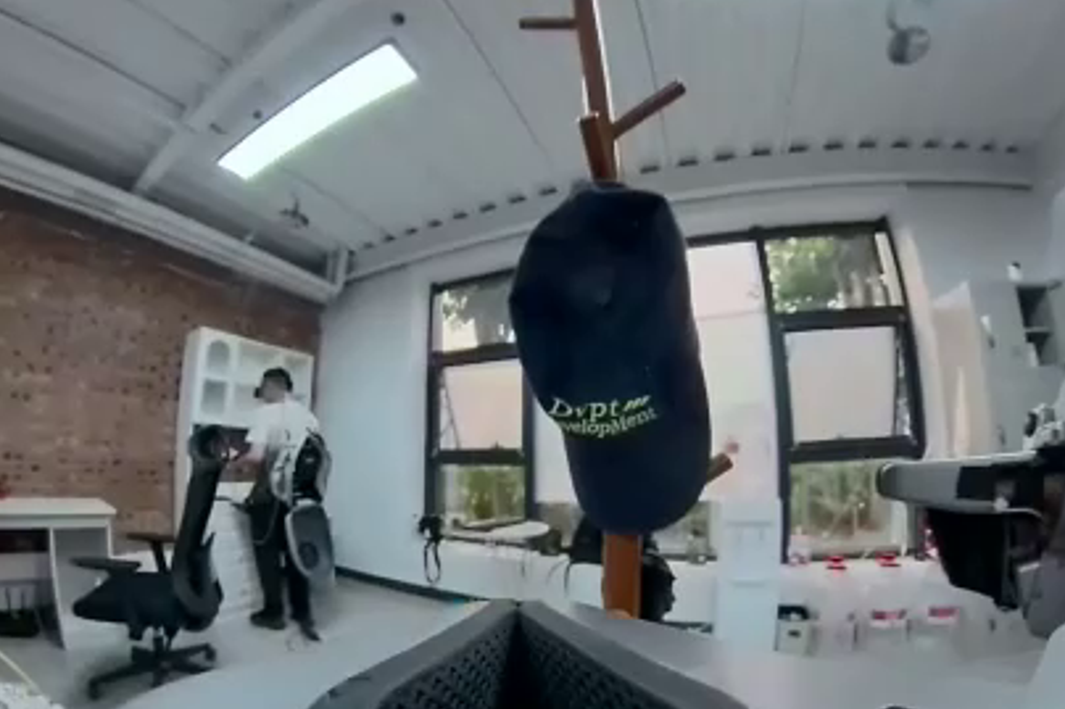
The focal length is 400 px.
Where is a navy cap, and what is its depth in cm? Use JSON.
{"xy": [604, 317], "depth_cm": 28.6}
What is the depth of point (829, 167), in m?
1.77
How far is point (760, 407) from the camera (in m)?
1.86
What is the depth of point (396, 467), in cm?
298.1
